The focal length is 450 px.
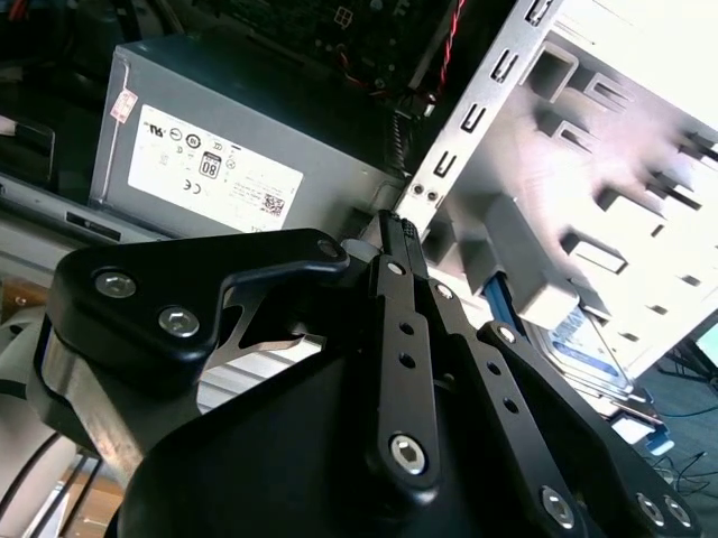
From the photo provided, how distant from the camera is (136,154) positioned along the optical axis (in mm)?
209

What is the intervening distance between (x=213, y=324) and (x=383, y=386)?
3.1cm

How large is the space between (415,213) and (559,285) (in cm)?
11.3

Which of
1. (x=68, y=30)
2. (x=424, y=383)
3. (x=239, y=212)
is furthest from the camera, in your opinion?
(x=68, y=30)

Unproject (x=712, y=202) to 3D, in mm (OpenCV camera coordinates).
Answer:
(305, -55, 378)

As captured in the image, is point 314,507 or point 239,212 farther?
point 239,212

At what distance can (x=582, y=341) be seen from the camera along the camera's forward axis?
341 millimetres

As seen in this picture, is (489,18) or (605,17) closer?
(489,18)

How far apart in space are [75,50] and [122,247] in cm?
32.2

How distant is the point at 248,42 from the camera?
312mm

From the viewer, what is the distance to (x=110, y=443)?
7.0cm

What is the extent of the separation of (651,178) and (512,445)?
375 millimetres

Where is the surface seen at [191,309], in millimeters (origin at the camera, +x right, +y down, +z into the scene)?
(-29, 8, 78)

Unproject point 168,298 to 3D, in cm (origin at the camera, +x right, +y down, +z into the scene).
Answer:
(-3.4, 0.6, 7.8)

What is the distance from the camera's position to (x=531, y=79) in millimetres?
322

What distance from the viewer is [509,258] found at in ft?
1.02

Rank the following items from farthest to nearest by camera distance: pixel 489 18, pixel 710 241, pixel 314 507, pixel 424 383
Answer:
pixel 710 241, pixel 489 18, pixel 424 383, pixel 314 507

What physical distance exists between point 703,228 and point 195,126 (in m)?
0.43

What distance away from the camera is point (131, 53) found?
0.19m

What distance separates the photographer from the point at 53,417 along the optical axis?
0.282ft

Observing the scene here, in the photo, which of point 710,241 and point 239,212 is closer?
point 239,212

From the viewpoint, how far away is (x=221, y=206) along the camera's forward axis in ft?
0.73

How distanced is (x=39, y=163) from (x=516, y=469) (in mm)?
245
